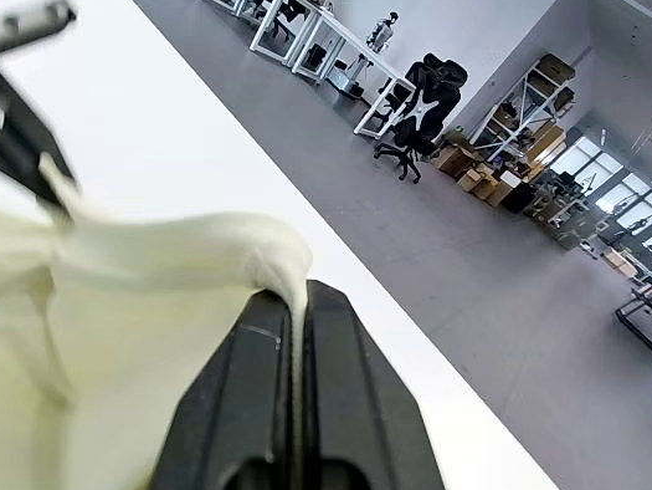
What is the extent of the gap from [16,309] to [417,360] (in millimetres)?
366

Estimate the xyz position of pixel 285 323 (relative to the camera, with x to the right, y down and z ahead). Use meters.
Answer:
(-0.008, 0.015, 0.073)

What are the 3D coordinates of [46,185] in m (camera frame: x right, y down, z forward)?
(-0.144, -0.030, 0.188)

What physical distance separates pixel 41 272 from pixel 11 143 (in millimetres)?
70

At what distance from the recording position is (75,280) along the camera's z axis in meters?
0.166

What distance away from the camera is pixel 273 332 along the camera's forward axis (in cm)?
7.0

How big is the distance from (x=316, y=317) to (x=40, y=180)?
0.189 m

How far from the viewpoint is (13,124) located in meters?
0.182

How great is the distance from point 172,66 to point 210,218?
0.614 metres

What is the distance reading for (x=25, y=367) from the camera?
0.177 metres

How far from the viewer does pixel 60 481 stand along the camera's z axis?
0.152 meters

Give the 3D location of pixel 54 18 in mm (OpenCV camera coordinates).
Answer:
(-146, -122, 200)

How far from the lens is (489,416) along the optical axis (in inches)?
16.76

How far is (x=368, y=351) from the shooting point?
6.8cm

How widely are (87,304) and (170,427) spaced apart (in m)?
0.134

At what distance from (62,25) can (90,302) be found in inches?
6.28

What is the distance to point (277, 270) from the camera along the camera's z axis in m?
0.083

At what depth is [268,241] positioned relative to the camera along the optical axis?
8.7 centimetres
